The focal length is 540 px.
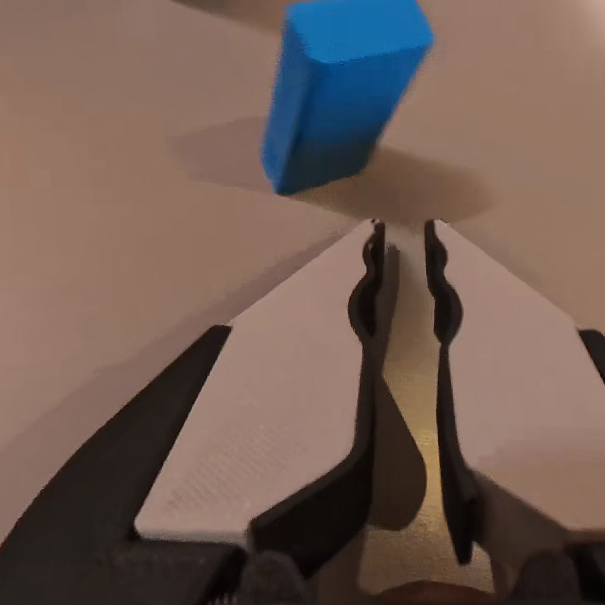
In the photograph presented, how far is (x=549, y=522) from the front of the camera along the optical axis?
61 millimetres

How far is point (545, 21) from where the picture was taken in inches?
7.80

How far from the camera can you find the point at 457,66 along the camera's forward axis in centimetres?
18.6

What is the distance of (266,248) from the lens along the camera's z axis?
0.16 m

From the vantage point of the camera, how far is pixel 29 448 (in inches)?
5.48

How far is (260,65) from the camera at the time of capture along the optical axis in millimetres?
174

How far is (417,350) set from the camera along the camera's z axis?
156mm

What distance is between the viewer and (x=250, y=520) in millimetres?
68

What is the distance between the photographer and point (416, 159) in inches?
6.82
